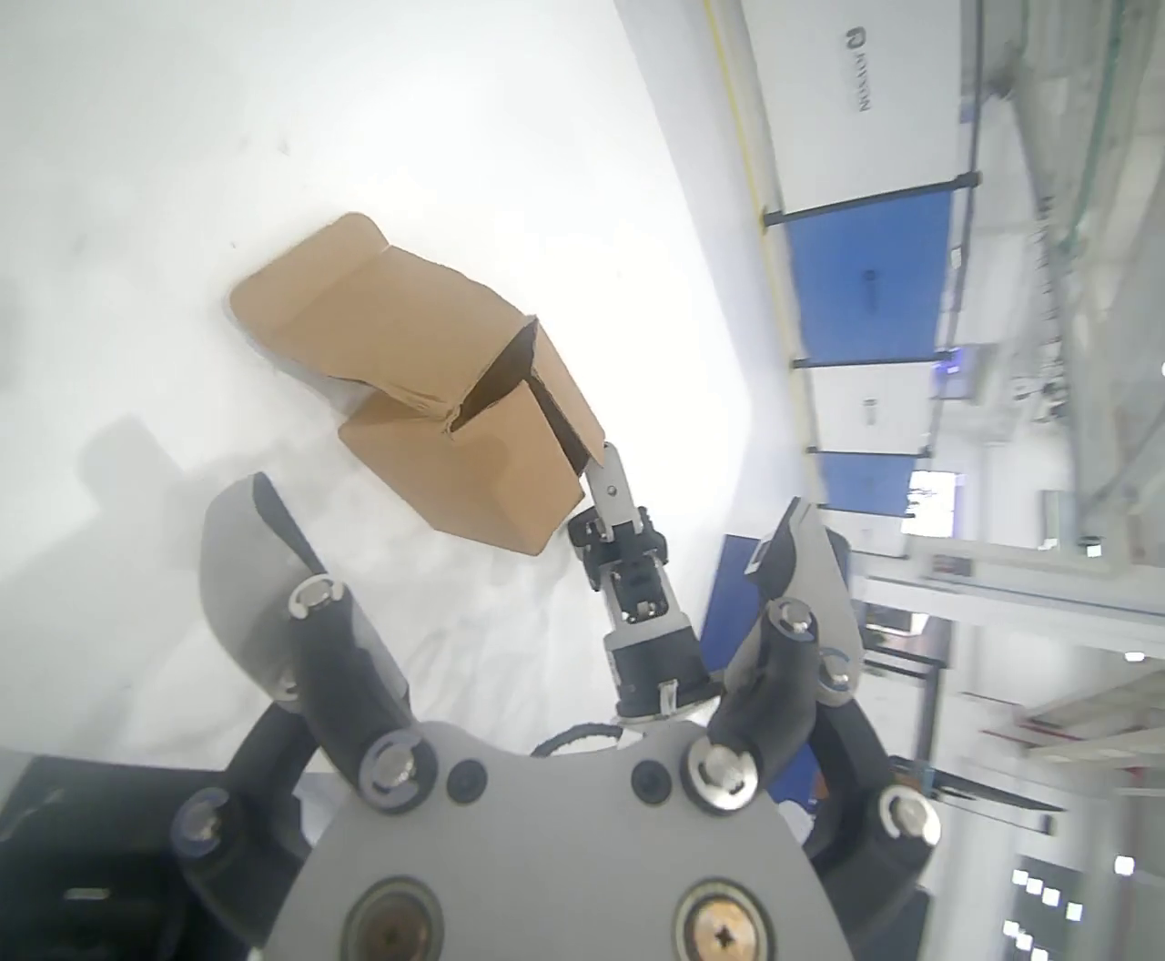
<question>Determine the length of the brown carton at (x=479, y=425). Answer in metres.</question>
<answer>0.165</answer>
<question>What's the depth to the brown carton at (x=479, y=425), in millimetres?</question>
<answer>166</answer>
